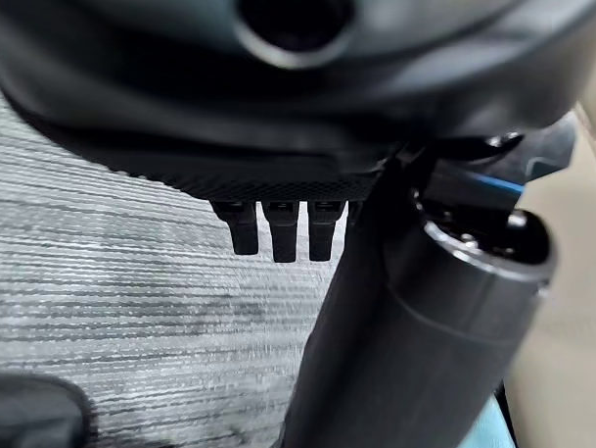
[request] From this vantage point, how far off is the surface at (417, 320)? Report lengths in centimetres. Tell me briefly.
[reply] Maybe 5.7cm.
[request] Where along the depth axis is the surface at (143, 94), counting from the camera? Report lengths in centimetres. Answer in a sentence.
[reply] It's about 4.9cm away.
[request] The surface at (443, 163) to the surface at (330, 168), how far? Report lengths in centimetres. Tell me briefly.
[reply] Straight line: 2.2cm.
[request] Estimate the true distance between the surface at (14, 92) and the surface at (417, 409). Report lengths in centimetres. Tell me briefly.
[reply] Just about 9.6cm.
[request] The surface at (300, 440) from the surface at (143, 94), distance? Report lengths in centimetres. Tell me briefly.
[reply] Estimated: 8.9cm.
